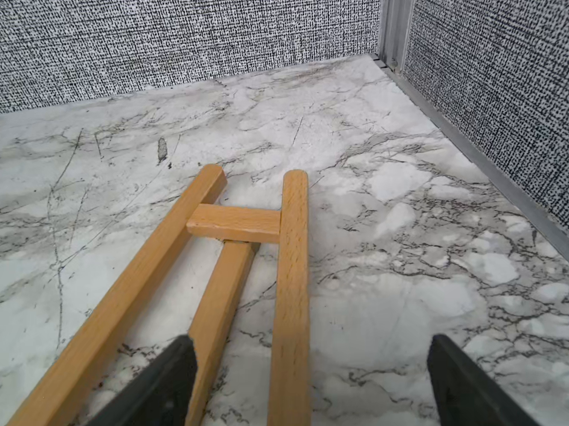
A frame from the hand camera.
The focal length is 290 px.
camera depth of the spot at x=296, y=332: 15 centimeters
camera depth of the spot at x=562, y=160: 23 centimeters
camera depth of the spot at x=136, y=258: 19 centimeters
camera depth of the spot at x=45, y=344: 20 centimeters
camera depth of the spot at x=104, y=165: 31 centimeters
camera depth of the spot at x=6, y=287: 23 centimeters
